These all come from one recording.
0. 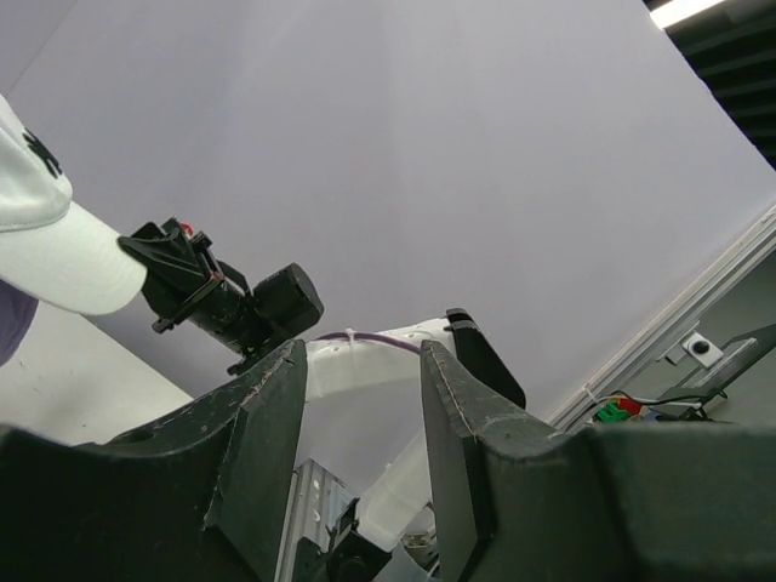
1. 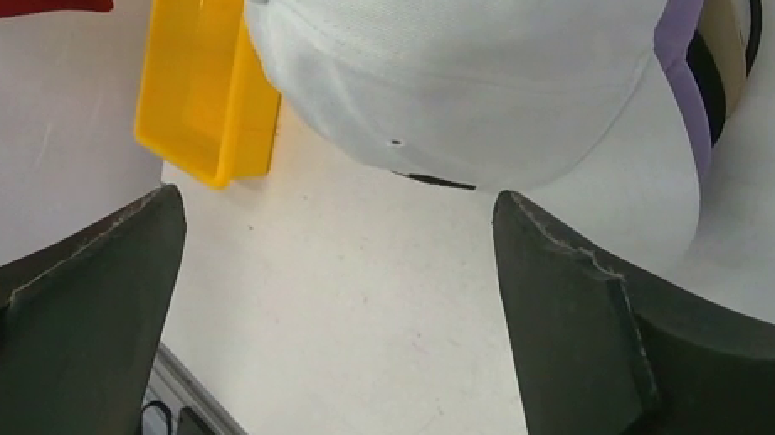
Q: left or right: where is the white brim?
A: right
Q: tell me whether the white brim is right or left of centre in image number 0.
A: left
